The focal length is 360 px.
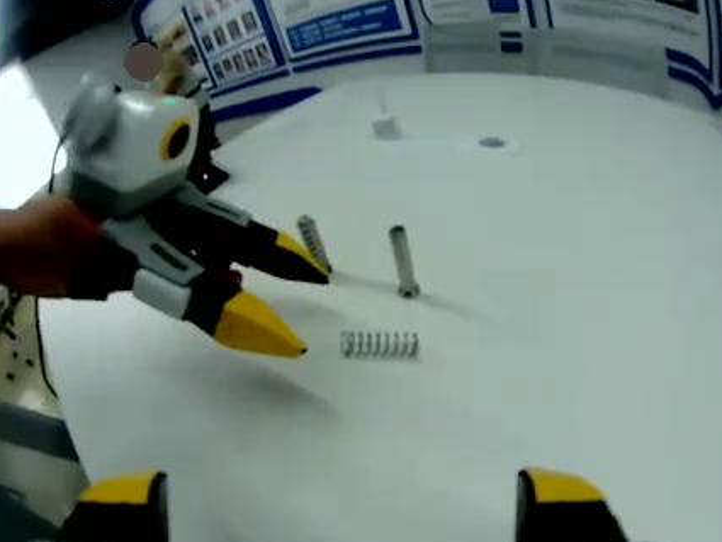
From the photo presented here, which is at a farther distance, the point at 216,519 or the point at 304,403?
the point at 304,403

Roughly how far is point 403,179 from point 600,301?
0.897 ft

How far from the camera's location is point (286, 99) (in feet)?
9.355

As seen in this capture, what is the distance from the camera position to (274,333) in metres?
0.169

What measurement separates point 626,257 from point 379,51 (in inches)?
95.38

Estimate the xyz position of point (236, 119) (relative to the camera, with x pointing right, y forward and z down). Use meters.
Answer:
(-1.267, 3.351, -1.617)

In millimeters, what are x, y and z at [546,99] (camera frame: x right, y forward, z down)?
(387, 614, -368)

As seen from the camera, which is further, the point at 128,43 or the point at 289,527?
the point at 128,43

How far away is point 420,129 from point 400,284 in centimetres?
38.6

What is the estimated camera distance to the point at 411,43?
6.478 feet

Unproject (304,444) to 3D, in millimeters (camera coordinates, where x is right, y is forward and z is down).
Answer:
(-33, 192, 103)

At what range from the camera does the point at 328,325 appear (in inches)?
10.46

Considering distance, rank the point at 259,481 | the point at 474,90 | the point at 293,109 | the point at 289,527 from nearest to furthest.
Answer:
the point at 289,527 < the point at 259,481 < the point at 474,90 < the point at 293,109

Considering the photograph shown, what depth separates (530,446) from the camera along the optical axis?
159 mm

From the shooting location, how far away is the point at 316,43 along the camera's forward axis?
2308 mm

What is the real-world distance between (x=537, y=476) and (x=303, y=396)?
163 millimetres

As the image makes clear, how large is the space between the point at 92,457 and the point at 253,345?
0.687 feet

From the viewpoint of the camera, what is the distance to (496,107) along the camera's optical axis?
0.594 meters

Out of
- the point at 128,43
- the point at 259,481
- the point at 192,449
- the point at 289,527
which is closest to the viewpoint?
the point at 289,527

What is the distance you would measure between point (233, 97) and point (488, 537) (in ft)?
12.510

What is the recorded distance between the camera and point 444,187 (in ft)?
1.270

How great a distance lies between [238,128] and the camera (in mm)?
3417

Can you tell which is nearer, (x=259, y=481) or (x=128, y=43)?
(x=259, y=481)
